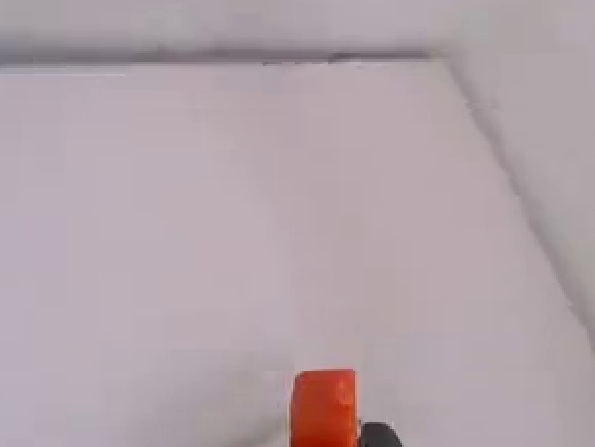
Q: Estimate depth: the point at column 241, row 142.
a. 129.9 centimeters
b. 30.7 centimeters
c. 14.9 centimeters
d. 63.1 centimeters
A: d
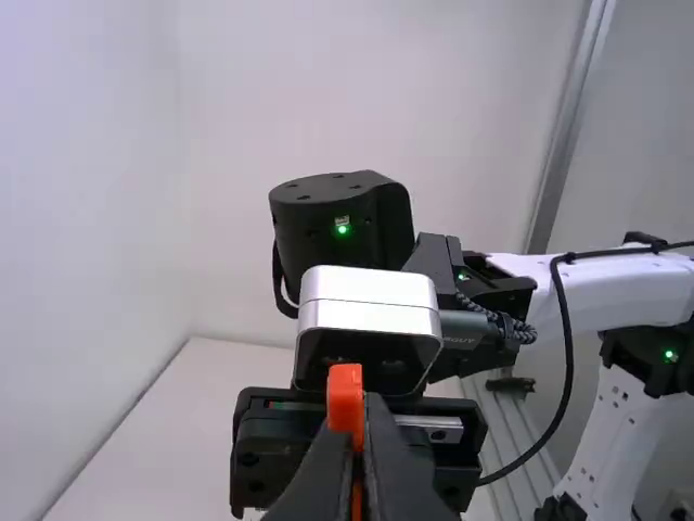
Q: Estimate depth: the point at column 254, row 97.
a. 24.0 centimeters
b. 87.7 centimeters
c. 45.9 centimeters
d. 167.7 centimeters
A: b
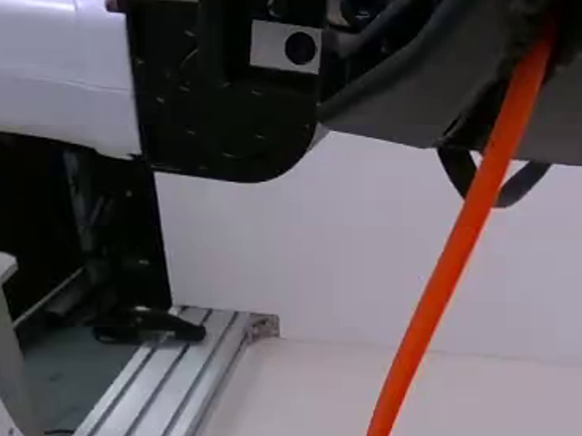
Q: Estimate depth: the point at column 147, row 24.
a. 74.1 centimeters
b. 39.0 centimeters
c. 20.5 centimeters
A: c
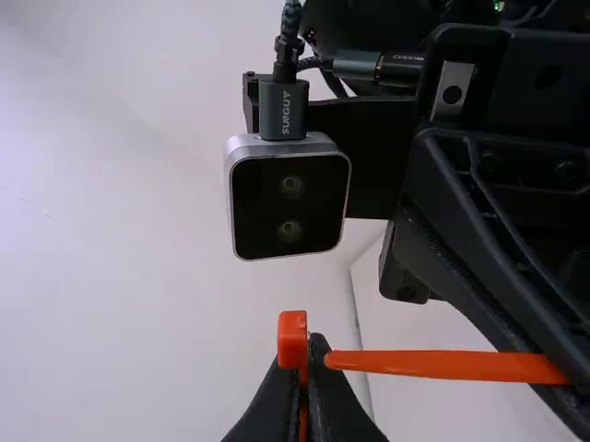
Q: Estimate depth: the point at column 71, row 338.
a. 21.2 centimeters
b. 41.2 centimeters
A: b
